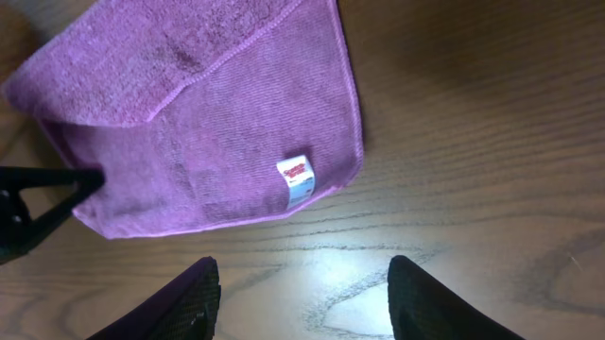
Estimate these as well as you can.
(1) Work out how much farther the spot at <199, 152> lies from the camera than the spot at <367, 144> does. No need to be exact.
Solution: Roughly 0.04m.
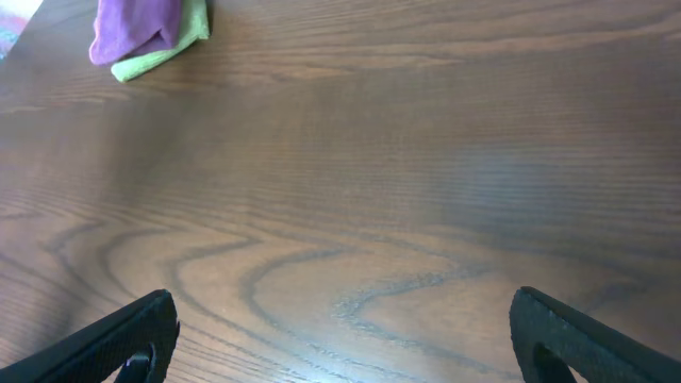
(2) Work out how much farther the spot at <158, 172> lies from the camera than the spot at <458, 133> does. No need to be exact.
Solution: Roughly 0.12m.
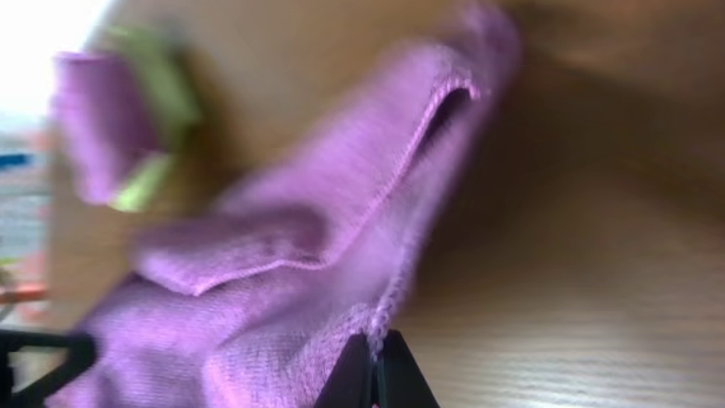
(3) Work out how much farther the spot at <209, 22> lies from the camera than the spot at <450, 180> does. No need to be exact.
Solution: Roughly 0.19m.
